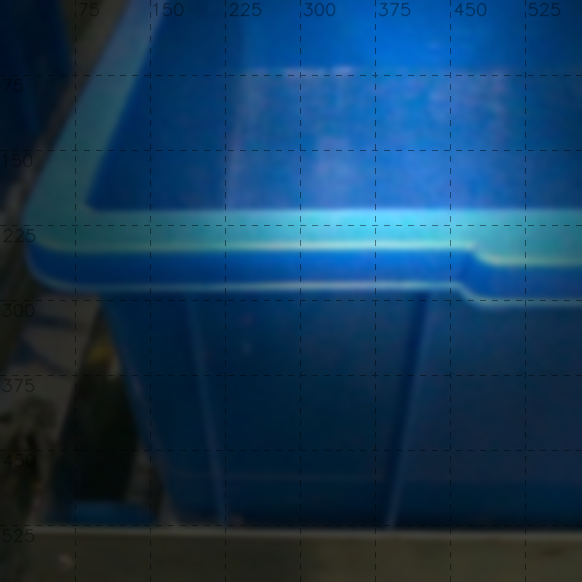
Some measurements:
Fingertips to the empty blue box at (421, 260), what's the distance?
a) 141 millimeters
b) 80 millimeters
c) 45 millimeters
b) 80 millimeters

